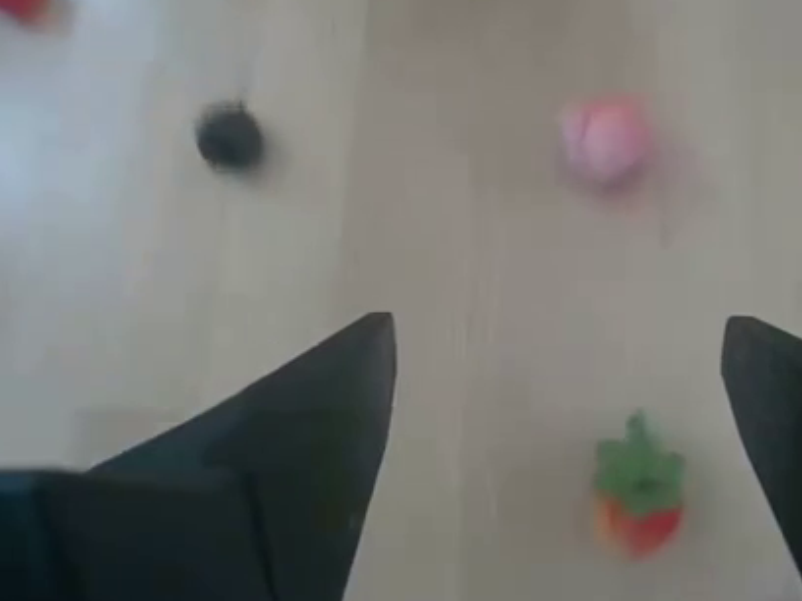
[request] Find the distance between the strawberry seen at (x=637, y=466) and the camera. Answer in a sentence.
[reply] From the viewpoint of this photo, the strawberry seen at (x=637, y=466) is 18.2 cm away.
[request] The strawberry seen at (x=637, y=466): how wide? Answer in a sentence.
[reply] The width of the strawberry seen at (x=637, y=466) is 2.4 cm.
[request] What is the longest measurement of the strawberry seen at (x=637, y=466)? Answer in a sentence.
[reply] End to end, the strawberry seen at (x=637, y=466) spans about 4.1 cm.
